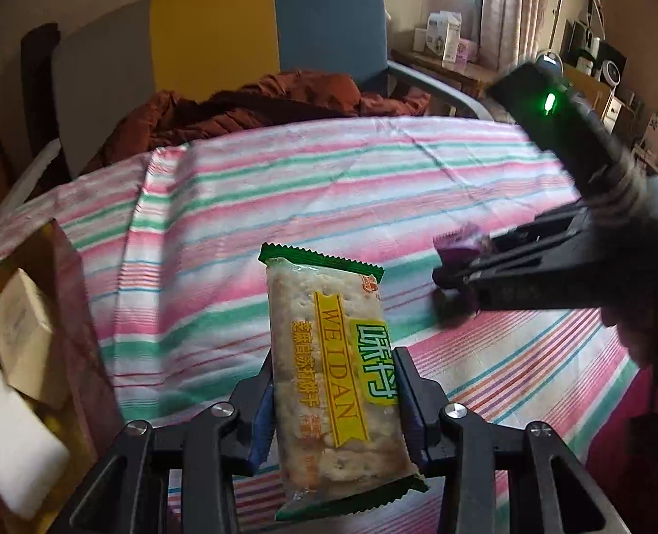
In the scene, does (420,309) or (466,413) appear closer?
(466,413)

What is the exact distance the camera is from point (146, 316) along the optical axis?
18.8 cm

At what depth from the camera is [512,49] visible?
939mm

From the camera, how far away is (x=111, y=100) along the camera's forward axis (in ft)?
1.987

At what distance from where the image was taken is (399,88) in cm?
113.5

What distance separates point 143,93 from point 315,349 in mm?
939

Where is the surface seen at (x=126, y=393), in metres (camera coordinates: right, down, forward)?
(-0.129, 0.079, 0.144)

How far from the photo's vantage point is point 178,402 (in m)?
0.145

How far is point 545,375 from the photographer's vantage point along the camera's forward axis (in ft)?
0.510

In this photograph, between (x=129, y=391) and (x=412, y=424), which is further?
(x=129, y=391)

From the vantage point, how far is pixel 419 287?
208 mm

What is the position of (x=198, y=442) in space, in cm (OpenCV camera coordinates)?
(-3.4, 4.5, 6.1)

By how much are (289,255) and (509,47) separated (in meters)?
1.616

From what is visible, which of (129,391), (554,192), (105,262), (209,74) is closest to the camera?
(129,391)

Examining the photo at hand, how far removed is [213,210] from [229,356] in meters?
0.147

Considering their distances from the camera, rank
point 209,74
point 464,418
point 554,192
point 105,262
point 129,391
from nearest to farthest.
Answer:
point 464,418
point 129,391
point 105,262
point 554,192
point 209,74

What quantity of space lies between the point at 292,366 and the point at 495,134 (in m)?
0.549

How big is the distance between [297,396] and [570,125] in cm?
14.2

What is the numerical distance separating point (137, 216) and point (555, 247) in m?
0.333

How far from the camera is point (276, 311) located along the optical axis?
0.109 meters

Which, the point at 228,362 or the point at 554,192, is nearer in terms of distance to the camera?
the point at 228,362

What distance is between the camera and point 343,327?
0.110m

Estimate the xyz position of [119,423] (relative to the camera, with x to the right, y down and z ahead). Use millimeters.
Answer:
(-129, 94, 128)
